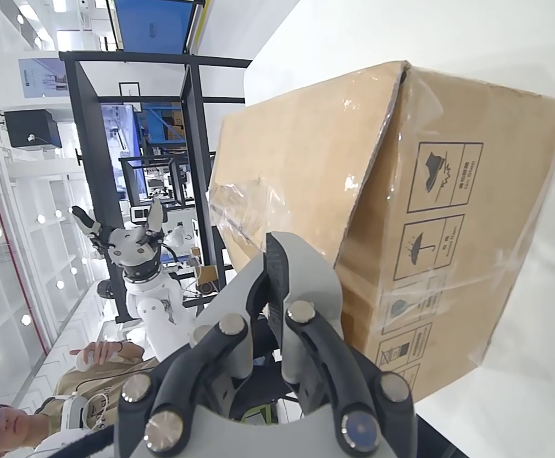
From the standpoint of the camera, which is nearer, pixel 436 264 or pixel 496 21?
pixel 436 264

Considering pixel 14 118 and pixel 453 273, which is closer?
pixel 453 273

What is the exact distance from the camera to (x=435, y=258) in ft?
0.491

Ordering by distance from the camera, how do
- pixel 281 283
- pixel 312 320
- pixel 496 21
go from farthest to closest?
pixel 496 21, pixel 281 283, pixel 312 320

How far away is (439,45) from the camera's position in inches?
9.39

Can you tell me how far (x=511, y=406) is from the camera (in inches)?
8.82

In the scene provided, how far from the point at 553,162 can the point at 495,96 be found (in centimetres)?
9.7

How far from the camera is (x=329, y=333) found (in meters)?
0.075

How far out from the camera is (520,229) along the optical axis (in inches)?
7.17

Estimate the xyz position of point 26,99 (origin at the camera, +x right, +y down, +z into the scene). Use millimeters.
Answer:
(-2685, -1383, 2641)

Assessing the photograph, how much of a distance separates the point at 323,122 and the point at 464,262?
0.124 meters

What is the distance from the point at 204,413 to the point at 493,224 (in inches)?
7.57

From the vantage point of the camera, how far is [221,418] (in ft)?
0.189

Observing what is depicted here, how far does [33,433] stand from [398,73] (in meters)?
1.319

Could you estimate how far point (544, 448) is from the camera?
0.198 metres

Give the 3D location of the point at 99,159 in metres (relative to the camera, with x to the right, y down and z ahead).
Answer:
(-0.559, -0.211, 0.807)

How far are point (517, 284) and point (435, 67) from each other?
8.27 inches

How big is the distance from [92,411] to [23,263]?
4.268 m

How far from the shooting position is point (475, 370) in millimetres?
255

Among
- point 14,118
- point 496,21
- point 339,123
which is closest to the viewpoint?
point 339,123

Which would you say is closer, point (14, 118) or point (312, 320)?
point (312, 320)

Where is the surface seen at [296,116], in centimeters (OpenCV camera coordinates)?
(1.1, -7.1, 17.0)

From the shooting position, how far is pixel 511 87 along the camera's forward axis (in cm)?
19.4
